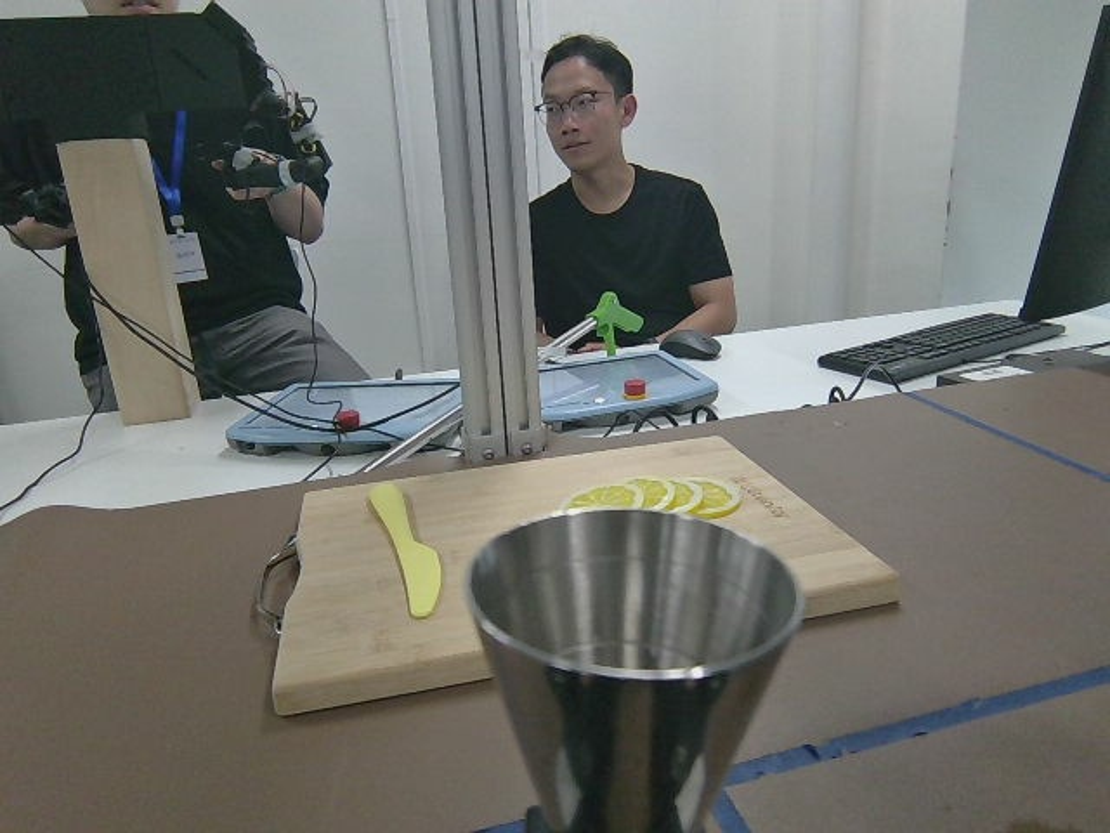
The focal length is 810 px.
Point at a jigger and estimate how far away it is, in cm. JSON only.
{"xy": [637, 629], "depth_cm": 14.2}
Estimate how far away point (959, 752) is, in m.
0.34
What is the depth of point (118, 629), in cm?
46.5
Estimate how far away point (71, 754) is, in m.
0.37
